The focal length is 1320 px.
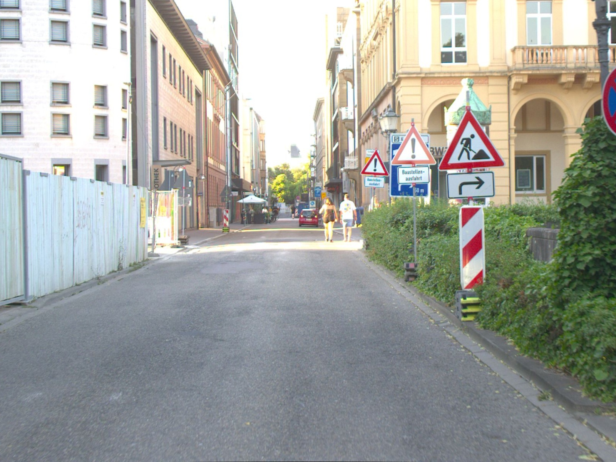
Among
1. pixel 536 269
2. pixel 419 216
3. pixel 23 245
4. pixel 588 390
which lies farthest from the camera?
pixel 419 216

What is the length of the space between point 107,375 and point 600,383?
14.5 ft

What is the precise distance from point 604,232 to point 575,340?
0.92m

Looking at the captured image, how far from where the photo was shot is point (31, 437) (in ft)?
28.5

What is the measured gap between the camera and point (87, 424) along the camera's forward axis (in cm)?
917

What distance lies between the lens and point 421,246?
983 inches

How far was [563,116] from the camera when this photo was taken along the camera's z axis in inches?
2499

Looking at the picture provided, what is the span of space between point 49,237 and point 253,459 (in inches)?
549

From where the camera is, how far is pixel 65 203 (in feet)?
74.0

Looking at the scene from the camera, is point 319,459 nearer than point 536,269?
Yes

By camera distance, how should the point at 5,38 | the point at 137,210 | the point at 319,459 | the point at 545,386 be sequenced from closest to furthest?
the point at 319,459, the point at 545,386, the point at 137,210, the point at 5,38

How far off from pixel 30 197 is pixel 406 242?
10.2 meters

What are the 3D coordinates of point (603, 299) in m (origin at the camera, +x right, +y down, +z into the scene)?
(2.41, 0.55, 10.81)

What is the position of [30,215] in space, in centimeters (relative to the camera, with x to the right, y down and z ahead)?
(-421, -24, 2001)

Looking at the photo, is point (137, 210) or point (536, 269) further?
point (137, 210)

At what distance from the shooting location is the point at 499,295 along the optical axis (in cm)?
1542

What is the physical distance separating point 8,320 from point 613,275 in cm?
931

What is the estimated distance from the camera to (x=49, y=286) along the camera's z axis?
21168mm

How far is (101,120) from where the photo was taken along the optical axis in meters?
52.6

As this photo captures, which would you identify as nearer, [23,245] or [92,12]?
[23,245]

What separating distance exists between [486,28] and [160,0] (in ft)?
48.4

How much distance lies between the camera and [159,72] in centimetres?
5934

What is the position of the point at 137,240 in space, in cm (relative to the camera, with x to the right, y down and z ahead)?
(-407, 22, 3135)
